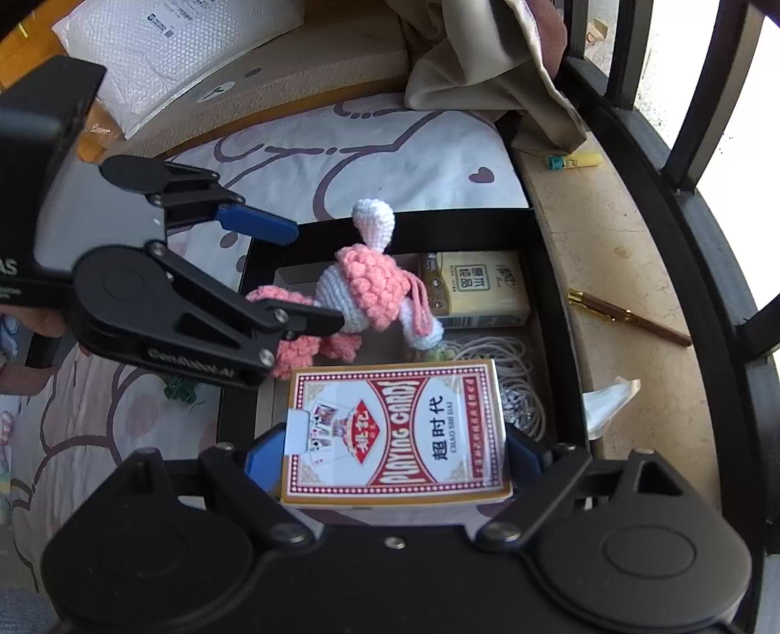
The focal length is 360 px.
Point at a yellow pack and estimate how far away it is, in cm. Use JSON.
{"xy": [476, 288], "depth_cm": 24.2}
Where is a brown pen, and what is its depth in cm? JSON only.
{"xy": [629, 317], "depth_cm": 28.8}
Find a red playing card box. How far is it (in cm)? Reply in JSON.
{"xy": [395, 429], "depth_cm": 12.2}
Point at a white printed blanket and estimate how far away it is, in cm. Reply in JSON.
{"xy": [366, 137], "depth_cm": 37.0}
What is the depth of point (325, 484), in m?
0.113
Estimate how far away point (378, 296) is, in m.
0.210
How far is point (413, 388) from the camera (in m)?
0.129
